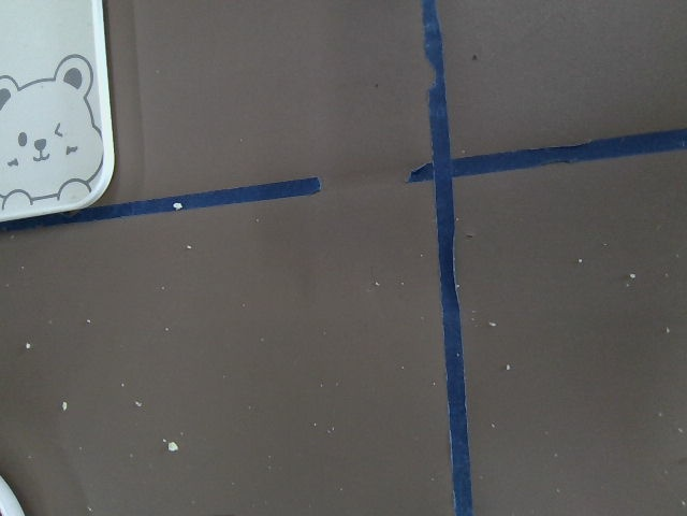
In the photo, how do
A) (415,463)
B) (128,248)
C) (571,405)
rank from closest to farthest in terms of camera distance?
(571,405), (415,463), (128,248)

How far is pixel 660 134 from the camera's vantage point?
0.784 feet

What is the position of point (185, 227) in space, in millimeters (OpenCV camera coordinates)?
(-105, -19, 328)

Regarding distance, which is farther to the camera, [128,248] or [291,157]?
[128,248]

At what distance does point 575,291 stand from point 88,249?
0.318 meters

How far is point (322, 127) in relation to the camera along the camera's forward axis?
0.296m

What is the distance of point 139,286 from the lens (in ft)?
1.117

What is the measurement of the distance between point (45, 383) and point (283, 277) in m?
0.213

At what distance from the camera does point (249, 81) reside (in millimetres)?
311

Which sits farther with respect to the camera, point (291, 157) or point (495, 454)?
point (291, 157)

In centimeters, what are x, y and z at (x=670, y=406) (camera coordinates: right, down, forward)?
(15.7, 7.3, 23.9)

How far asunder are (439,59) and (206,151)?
0.155 m

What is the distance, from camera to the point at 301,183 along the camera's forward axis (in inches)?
11.83

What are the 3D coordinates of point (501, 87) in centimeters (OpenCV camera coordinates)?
(8.3, -8.9, 26.2)

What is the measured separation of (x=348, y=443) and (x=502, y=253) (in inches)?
5.57

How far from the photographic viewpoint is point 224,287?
319 mm

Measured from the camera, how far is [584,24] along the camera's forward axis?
0.249 metres

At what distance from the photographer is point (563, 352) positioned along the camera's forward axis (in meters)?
0.254

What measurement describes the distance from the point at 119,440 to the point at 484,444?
248 millimetres

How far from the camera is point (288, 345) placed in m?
0.304

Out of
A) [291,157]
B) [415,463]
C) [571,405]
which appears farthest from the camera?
[291,157]
